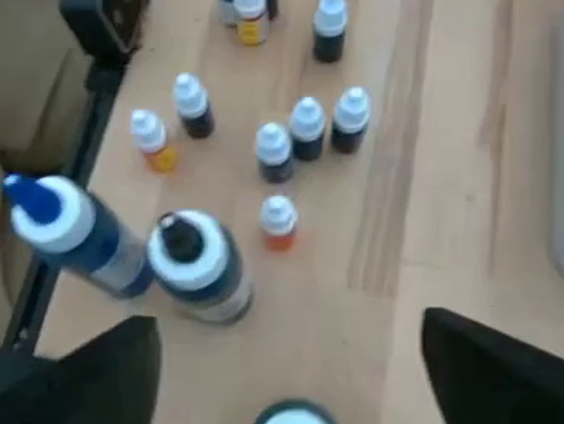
1. How far in front of the end effector tip, along its axis, is the small dark food coloring bottle @ (352,114)?
Along the tool axis, the small dark food coloring bottle @ (352,114) sits beyond the tool tip by 6.5 inches.
2. Compute the x-y correction (end-effector frame, no approach) needed to point the gripper at the small dark food coloring bottle @ (352,114).
The end effector points straight at the small dark food coloring bottle @ (352,114) after shifting 1.7 inches to the right and 1.0 inches up.
3. How far should you strafe to line up with the blue-tipped bottle @ (67,224)?
Taken left-right from the claw, the blue-tipped bottle @ (67,224) is located 3.1 inches to the left.
4. Please estimate how far the blue-tipped bottle @ (67,224) lies ahead of the gripper tips along its pointing axis.
The blue-tipped bottle @ (67,224) lies ahead of the gripper tips, along the gripper axis, by 3.3 inches.
